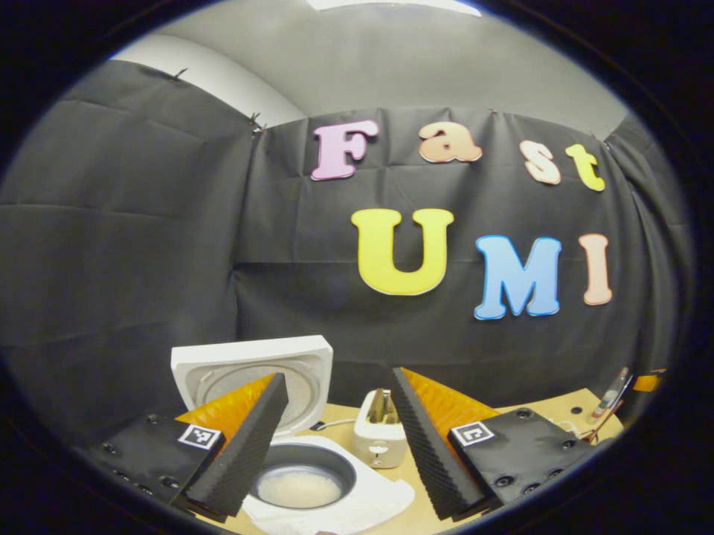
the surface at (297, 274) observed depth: 907mm.
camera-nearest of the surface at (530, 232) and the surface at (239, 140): The surface at (530, 232).
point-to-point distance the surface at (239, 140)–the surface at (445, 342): 1410mm.
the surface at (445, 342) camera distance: 768mm.
